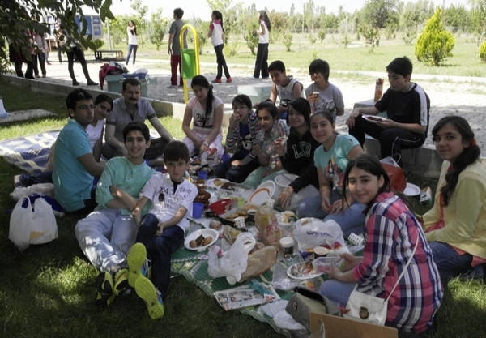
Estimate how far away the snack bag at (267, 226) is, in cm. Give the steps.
Edge pixels: (265, 205), (277, 247)
Physical size: about 38.6 cm
Size in pixels = sqrt((277 - 265)^2 + (247 - 205)^2) = 44 px
Focal length: about 410 px
Depth = focal length * physical size / size in pixels = 410 * 38.6 / 44 = 359.7 cm
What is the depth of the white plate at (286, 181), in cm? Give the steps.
Edge pixels: (274, 177), (296, 177)
Physical size: about 25.3 cm
Size in pixels = 296 - 274 = 22 px
Depth = focal length * physical size / size in pixels = 410 * 25.3 / 22 = 471.5 cm
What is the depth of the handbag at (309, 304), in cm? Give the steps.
Edge pixels: (297, 286), (340, 316)
Physical size: about 31.2 cm
Size in pixels = sqrt((340 - 297)^2 + (316 - 286)^2) = 52 px
Depth = focal length * physical size / size in pixels = 410 * 31.2 / 52 = 246.0 cm
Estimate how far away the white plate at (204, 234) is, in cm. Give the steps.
Edge pixels: (186, 248), (216, 231)
Physical size: about 32.9 cm
Size in pixels = sqrt((216 - 186)^2 + (248 - 231)^2) = 34 px
Depth = focal length * physical size / size in pixels = 410 * 32.9 / 34 = 396.7 cm
